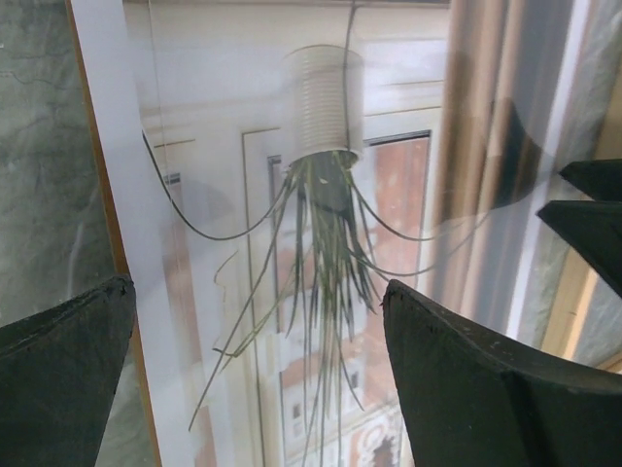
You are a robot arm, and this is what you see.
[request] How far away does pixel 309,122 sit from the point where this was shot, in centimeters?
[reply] 19 cm.
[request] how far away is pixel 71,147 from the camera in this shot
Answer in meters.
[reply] 0.14 m.
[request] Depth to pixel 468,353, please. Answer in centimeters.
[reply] 9 cm.
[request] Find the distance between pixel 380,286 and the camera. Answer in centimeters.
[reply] 25 cm.
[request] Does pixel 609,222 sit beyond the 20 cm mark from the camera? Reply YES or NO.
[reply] YES.
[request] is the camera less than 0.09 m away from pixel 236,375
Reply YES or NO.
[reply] NO.
